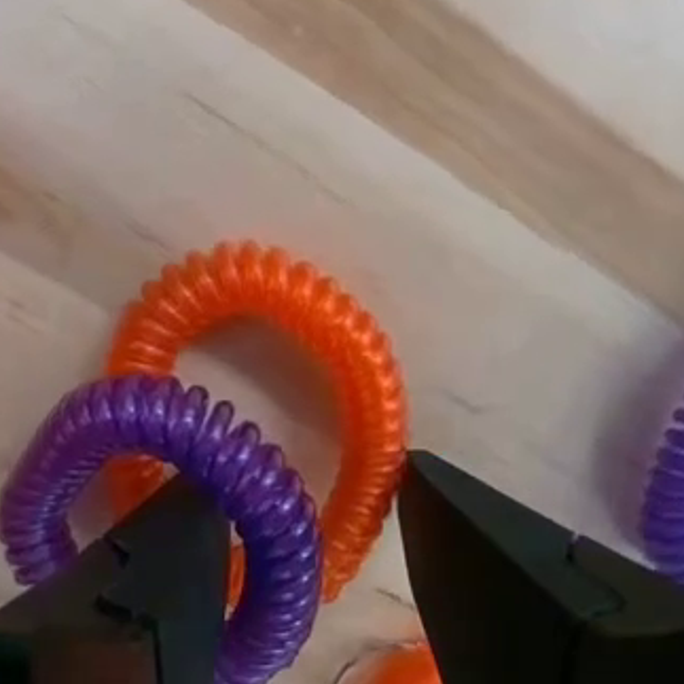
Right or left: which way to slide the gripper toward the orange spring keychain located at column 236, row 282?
Left!
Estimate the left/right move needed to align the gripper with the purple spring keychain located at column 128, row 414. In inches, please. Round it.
Approximately 1 in left.
